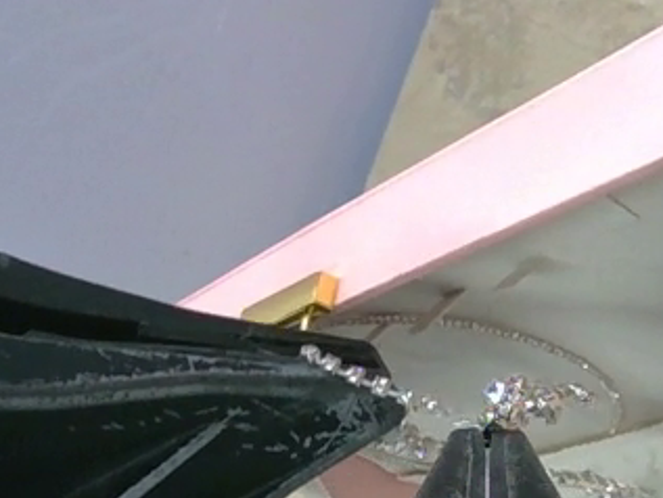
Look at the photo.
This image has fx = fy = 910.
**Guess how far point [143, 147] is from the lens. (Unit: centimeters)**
roughly 61.6 centimeters

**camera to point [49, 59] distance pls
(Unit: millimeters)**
roughly 583 millimeters

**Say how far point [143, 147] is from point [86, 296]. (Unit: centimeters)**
roughly 45.1 centimeters

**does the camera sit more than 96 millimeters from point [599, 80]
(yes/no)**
yes

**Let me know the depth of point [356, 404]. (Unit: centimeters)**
roughly 17.7 centimeters

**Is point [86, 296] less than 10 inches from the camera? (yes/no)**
yes

